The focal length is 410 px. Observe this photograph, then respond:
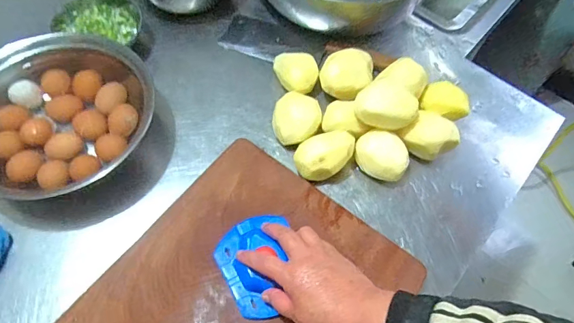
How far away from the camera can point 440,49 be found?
2.538ft

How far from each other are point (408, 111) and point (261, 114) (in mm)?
233

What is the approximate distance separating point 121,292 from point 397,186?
41.4 centimetres

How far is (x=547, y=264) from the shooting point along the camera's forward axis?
1.420 m

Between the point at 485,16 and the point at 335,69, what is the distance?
0.390m

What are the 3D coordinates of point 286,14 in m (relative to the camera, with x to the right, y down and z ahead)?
(-0.001, -0.268, 0.748)

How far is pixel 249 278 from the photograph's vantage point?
0.511m

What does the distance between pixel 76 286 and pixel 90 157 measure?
7.02 inches

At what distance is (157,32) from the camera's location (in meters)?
0.771

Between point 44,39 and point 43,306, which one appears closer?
point 43,306

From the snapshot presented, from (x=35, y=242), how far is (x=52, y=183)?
0.086 m

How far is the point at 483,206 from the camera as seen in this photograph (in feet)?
2.038

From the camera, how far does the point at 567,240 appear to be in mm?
1440

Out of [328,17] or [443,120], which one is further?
[328,17]

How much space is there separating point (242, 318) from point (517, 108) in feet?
1.894

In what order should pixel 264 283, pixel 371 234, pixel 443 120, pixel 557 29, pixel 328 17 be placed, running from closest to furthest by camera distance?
pixel 264 283 → pixel 371 234 → pixel 443 120 → pixel 328 17 → pixel 557 29

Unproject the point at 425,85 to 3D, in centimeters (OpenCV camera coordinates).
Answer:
(22.0, -12.1, 65.1)

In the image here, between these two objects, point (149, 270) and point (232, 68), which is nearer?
point (149, 270)

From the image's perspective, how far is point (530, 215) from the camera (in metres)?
1.458

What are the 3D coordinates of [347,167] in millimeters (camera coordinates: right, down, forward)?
(94, 10, 640)

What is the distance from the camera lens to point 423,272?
1.769ft

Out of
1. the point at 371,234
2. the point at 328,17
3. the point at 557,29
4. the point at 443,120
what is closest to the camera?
the point at 371,234

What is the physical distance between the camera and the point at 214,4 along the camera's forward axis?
80.1cm
